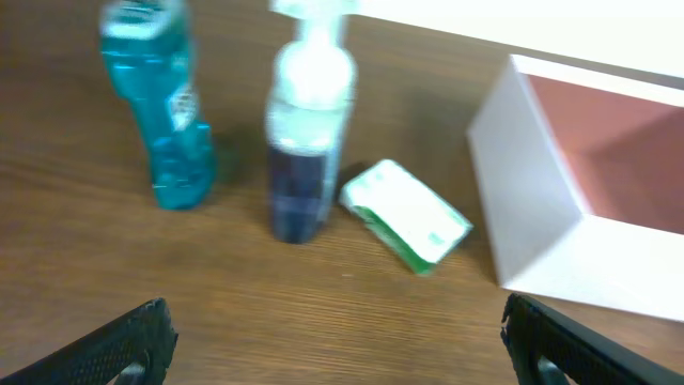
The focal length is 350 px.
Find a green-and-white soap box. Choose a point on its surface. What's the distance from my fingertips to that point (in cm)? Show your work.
Where the fingertips would meet: pixel (341, 316), depth ≈ 9.5 cm
Green-and-white soap box: pixel (407, 214), depth ≈ 26.0 cm
Ahead = object depth − fingertip depth = 26.0 − 9.5 = 16.5 cm
Right of the fingertips ≈ 4.8 cm
Down from the fingertips ≈ -1.8 cm
Total distance = √(ahead² + right² + down²) = √(16.5² + 4.8² + (-1.8)²) = 17.3 cm
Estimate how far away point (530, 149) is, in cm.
26.0
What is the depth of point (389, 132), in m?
0.36
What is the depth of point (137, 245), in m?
0.24
